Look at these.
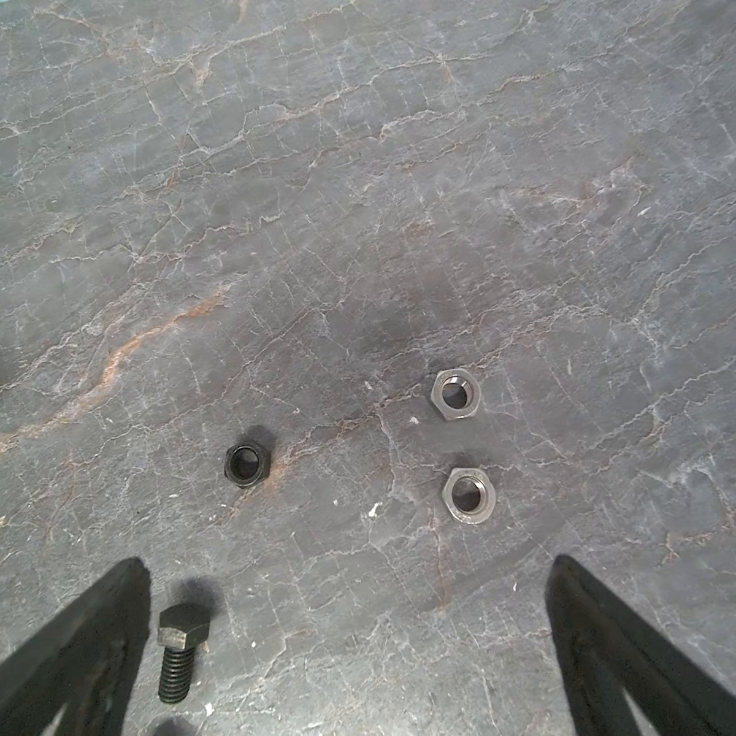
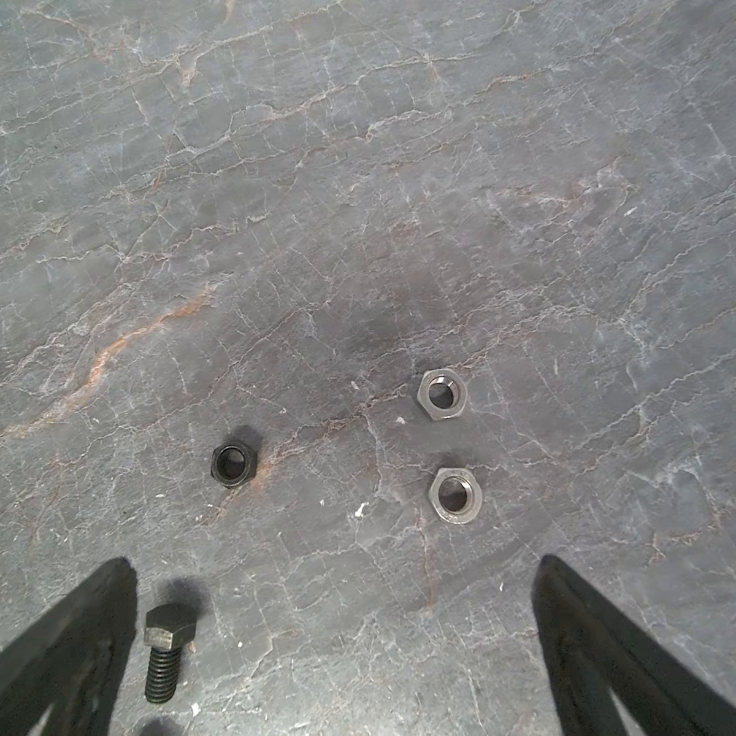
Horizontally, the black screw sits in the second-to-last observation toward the left.
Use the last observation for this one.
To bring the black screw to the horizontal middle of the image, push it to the right.
